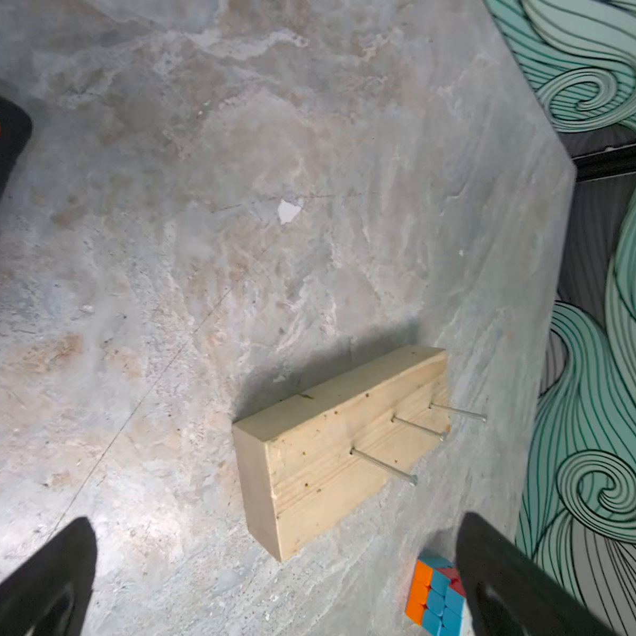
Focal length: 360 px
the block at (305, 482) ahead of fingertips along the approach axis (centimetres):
9.8
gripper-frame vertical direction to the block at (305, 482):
down
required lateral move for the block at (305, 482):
right
